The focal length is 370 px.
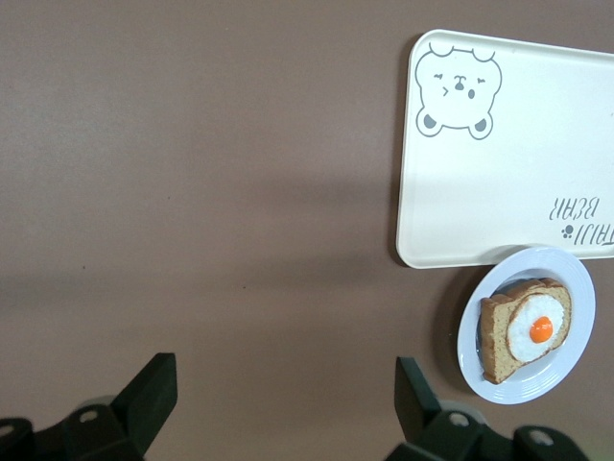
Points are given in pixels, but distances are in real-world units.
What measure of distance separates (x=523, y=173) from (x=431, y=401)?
1.474ft

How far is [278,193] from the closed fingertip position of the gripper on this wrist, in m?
0.258

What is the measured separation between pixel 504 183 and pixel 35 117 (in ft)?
1.682

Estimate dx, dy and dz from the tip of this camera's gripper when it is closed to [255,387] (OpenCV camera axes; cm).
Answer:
(-5.3, 11.6, 26.7)

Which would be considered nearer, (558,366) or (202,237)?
(202,237)

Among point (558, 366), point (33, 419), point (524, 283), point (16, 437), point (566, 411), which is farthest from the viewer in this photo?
point (566, 411)

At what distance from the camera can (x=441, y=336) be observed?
1.606 ft

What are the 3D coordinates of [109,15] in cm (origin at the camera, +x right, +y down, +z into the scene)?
(-17.9, -19.5, 32.9)

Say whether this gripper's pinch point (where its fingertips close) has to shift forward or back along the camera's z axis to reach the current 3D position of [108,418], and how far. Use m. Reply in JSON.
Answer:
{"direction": "back", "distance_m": 0.060}

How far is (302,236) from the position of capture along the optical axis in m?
0.414

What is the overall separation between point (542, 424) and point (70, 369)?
654 mm

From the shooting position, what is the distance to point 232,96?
368mm

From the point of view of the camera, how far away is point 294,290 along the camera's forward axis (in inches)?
16.64

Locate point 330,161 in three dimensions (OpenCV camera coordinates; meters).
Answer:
(0.022, -0.080, 0.407)

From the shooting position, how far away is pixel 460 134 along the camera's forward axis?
17.36 inches

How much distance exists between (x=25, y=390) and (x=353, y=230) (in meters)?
0.374

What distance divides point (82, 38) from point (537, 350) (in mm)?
613

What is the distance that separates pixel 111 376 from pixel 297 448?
0.238m

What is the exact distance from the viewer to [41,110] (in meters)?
0.328

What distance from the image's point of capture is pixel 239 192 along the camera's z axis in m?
0.387

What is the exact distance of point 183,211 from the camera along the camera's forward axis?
37.6cm

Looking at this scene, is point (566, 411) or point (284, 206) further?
point (566, 411)

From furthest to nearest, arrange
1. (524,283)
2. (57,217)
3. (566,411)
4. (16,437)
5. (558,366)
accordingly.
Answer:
(566,411)
(558,366)
(524,283)
(57,217)
(16,437)

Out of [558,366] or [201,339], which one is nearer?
[201,339]

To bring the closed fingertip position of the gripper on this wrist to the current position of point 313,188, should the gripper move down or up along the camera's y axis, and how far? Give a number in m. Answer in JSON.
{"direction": "up", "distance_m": 0.112}

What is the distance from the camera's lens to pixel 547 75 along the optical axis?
17.98 inches

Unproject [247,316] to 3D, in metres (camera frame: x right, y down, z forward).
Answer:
(-0.069, 0.091, 0.414)
